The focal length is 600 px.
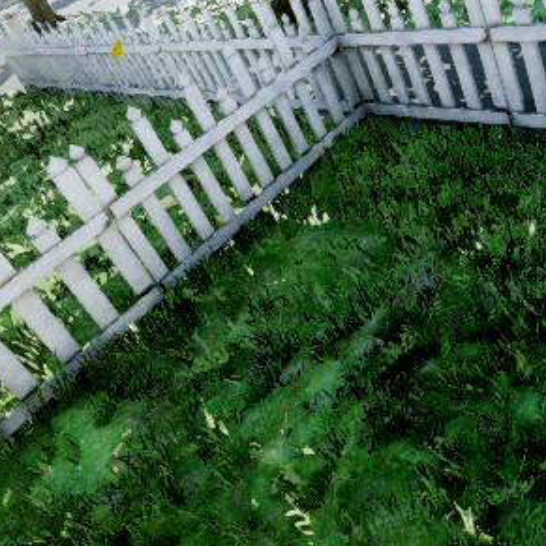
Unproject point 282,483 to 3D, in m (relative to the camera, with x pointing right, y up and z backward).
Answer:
(0.05, -0.77, -2.54)

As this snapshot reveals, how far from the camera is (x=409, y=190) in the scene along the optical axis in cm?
364

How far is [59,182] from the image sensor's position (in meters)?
3.23

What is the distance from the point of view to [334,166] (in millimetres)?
4223

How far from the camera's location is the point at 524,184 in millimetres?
2977

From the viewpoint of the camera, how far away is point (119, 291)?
419 centimetres

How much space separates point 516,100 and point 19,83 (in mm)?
11236

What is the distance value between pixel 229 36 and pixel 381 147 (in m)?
1.93

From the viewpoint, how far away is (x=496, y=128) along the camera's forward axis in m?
3.63

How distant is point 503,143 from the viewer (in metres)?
3.52

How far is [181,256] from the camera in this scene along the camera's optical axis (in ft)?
12.5

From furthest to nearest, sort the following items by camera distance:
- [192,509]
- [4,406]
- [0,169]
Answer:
[0,169]
[4,406]
[192,509]

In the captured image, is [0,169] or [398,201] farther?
[0,169]

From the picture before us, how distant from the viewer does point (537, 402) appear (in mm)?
2312

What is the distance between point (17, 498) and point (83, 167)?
1552 millimetres

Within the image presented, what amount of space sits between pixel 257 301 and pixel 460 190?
1314mm

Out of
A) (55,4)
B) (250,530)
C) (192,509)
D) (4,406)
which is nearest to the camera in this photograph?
(250,530)

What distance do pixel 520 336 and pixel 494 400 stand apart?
301 mm

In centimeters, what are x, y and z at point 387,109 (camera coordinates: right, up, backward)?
(85, 121, -423)

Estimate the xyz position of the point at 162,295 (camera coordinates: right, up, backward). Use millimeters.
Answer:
(-641, -93, -3784)

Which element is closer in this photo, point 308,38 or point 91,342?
point 91,342

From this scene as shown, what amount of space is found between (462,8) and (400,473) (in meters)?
5.08

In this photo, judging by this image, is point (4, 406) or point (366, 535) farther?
point (4, 406)
